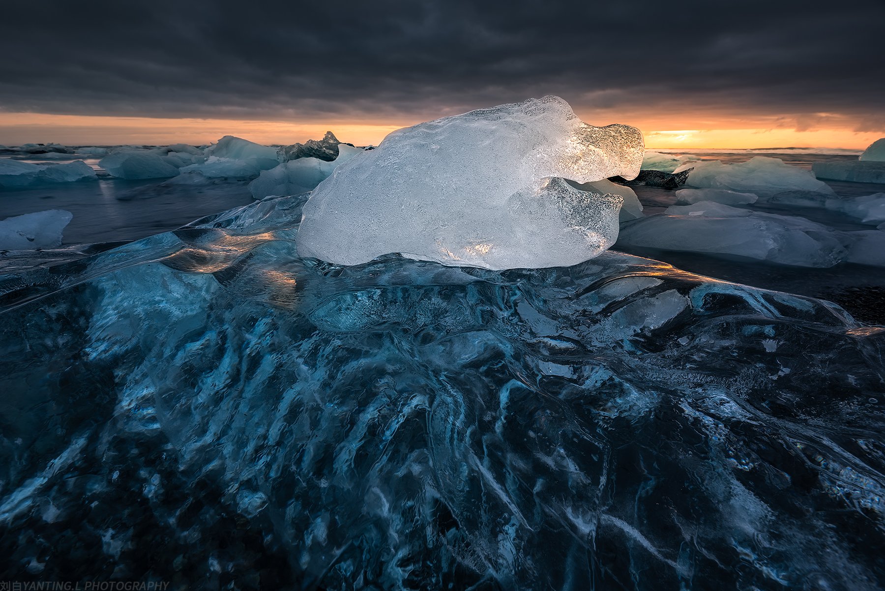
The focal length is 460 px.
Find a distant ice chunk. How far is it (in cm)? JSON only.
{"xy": [478, 192], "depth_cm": 91.9}
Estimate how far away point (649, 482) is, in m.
0.543
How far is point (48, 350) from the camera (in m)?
0.717
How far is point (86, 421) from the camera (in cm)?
63.4
